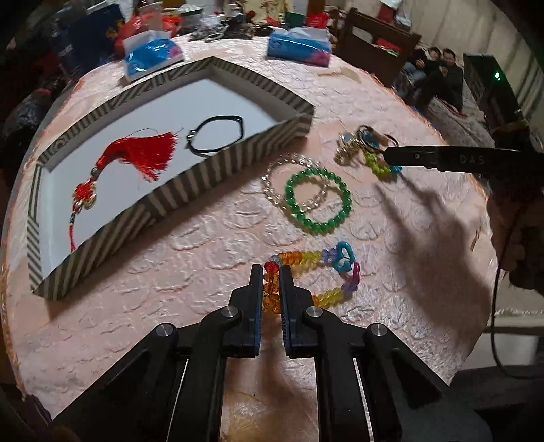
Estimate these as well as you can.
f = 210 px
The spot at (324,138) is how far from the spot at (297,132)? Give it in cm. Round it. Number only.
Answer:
4
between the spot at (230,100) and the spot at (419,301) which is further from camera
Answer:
spot at (230,100)
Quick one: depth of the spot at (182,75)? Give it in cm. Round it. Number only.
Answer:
25
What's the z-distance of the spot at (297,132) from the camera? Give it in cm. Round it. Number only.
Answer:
20
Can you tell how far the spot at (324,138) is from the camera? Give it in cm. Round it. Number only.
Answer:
22
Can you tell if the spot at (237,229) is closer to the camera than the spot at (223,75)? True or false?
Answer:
true
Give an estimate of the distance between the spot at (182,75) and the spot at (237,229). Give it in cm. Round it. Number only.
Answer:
28
